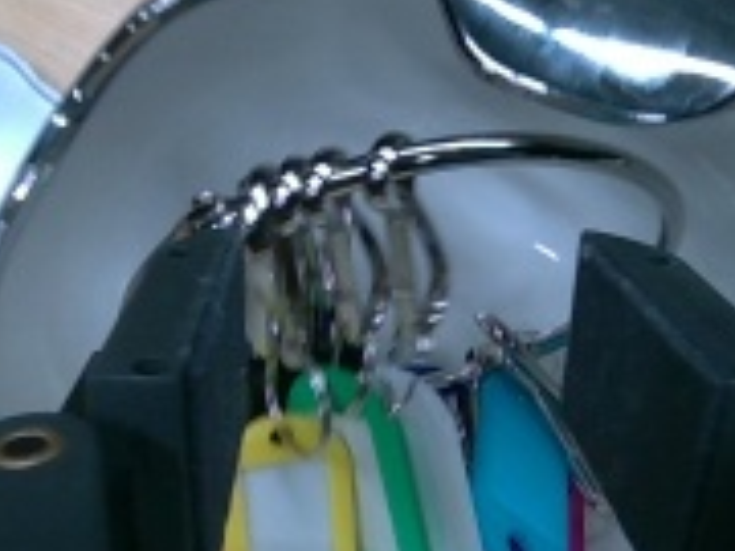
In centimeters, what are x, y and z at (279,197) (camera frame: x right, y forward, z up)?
(-1.4, 14.5, 1.3)

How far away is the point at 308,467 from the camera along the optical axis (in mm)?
155

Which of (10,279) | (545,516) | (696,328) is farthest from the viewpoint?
(545,516)

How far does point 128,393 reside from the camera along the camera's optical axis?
2.97 inches

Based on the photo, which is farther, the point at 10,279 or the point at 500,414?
the point at 500,414

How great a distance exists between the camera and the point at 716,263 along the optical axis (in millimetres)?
129

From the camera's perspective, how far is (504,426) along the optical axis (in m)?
0.154

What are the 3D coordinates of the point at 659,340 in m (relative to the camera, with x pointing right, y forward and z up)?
(0.028, 0.085, -0.006)

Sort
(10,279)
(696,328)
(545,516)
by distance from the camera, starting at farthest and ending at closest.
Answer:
(545,516)
(10,279)
(696,328)

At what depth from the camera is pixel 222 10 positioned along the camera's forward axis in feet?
0.410

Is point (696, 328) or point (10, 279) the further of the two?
point (10, 279)

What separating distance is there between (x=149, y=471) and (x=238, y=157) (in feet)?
0.245

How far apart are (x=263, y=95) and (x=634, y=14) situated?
2.24 inches

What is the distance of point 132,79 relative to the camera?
0.127 metres

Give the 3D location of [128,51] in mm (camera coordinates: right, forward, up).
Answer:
(-34, 124, 32)

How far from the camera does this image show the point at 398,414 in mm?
156

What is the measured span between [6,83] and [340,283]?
129mm

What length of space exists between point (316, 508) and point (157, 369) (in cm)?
8.3

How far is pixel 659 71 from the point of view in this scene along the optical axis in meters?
0.107

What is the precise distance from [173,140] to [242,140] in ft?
0.037

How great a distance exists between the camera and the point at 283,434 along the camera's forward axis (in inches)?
6.17
